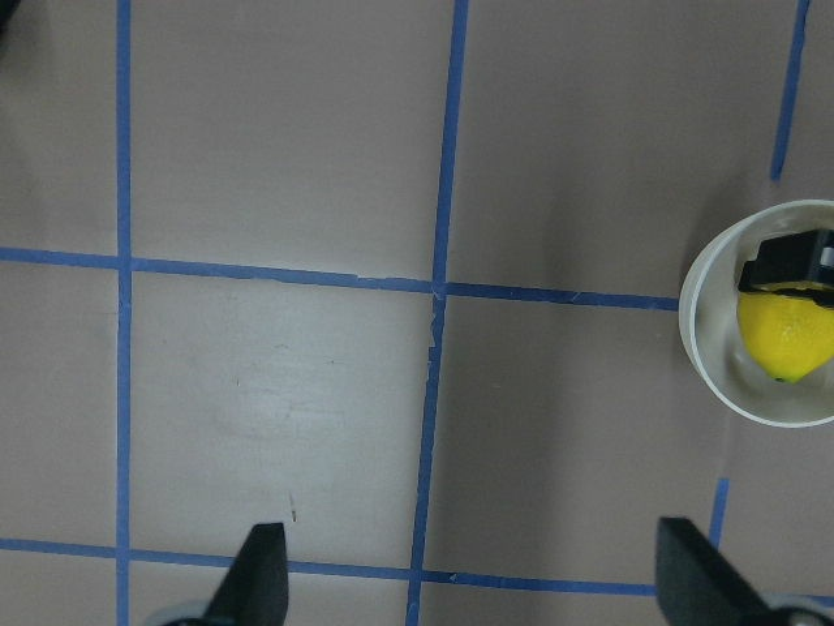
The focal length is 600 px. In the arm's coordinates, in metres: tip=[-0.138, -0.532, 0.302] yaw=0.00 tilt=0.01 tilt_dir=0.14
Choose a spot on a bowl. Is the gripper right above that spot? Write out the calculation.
Bowl: at (704, 373)
Going straight down, the gripper lands at: (436, 345)
Gap right in the image ≈ 0.171 m
Gap up in the image ≈ -0.009 m
Image right, in the arm's axes = (cos(yaw), sin(yaw)) = (cos(0.00), sin(0.00)) = (1.000, 0.000)
Image up, in the arm's axes = (-sin(yaw), cos(yaw)) = (0.000, 1.000)
Move = gap right × image right + gap up × image up = 0.171 × (1.000, 0.000) + (-0.009) × (0.000, 1.000) = (0.171, -0.009) m
New position = tip + move = (-0.138, -0.532) + (0.171, -0.009) = (0.033, -0.541) m
Length of the move = √(0.171² + (-0.009)²) = 0.171 m
Lined up (within 0.02 m)? 0.171 ≥ 0.02, so no
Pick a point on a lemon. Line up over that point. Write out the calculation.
Lemon: at (787, 334)
Going straight down, the gripper lands at: (436, 345)
Gap right in the image ≈ 0.231 m
Gap up in the image ≈ 0.014 m
Image right, in the arm's axes = (cos(yaw), sin(yaw)) = (cos(0.00), sin(0.00)) = (1.000, 0.000)
Image up, in the arm's axes = (-sin(yaw), cos(yaw)) = (0.000, 1.000)
Move = gap right × image right + gap up × image up = 0.231 × (1.000, 0.000) + 0.014 × (0.000, 1.000) = (0.231, 0.014) m
New position = tip + move = (-0.138, -0.532) + (0.231, 0.014) = (0.093, -0.518) m
Length of the move = √(0.231² + 0.014²) = 0.231 m
Already lined up (within 0.02 m)? 0.231 ≥ 0.02, so no
